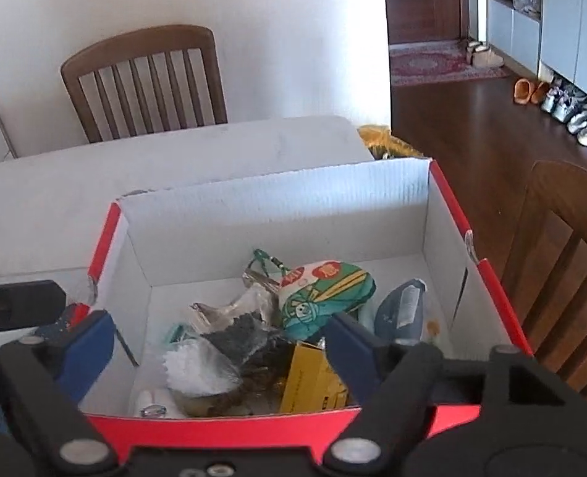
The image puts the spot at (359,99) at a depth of 1.42 metres.
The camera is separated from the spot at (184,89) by 1.26 metres.
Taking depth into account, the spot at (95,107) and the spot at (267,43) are 0.55 metres apart.
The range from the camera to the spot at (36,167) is 0.67 metres.
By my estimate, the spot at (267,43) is 1.26 metres from the camera.
